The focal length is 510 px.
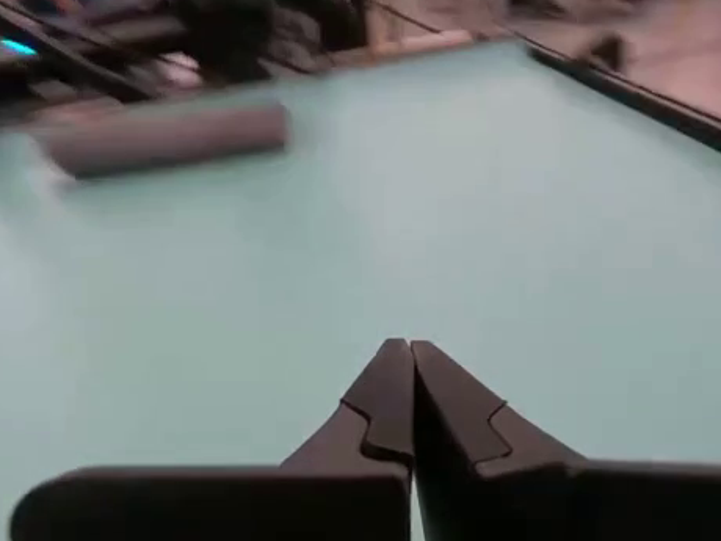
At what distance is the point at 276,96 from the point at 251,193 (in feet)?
0.977

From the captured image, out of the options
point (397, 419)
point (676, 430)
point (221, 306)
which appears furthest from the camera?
point (221, 306)

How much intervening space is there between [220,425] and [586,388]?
185 mm

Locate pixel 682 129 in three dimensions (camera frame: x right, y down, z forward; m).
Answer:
(0.293, -0.128, 0.464)

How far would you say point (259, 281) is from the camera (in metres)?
0.365

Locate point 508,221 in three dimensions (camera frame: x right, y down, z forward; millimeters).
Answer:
(112, -37, 389)

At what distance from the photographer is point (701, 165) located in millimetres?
417

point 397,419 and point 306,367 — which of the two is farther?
point 306,367

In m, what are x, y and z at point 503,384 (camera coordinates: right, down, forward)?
(0.072, 0.058, 0.257)

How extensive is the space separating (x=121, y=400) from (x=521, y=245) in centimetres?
27.7

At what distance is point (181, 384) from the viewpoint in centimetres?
29.0

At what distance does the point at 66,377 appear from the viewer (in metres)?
0.309

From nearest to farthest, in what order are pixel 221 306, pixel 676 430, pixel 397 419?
pixel 397 419 < pixel 676 430 < pixel 221 306

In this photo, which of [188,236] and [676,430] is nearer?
[676,430]

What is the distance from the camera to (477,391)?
0.260 ft

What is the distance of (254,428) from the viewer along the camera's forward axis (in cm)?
25.6

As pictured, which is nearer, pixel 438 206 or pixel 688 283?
pixel 688 283

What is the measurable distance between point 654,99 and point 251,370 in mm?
465

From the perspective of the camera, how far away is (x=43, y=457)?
26.0 cm

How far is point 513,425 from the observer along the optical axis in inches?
2.68

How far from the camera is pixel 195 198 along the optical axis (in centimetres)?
49.5

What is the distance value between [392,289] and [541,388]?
12.0 centimetres

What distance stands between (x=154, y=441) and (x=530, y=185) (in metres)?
0.341
